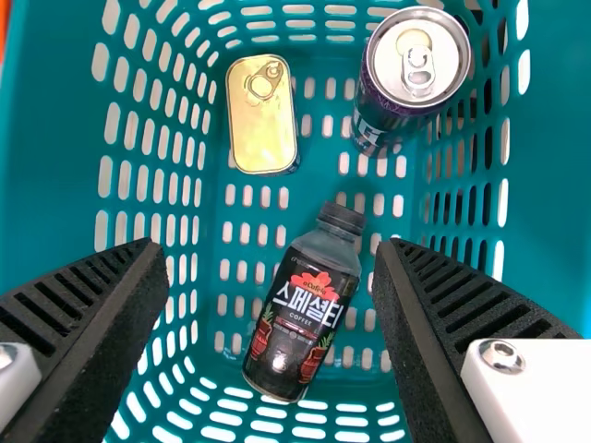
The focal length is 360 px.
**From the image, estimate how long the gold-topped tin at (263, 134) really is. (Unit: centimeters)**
10.1 cm

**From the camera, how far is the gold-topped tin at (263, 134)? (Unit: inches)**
11.9 in

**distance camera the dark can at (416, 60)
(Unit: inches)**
7.5 in

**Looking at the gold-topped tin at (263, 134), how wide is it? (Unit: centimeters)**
5.4 cm

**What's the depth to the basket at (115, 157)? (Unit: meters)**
0.227 m

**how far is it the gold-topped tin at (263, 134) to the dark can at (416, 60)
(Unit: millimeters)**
145 mm

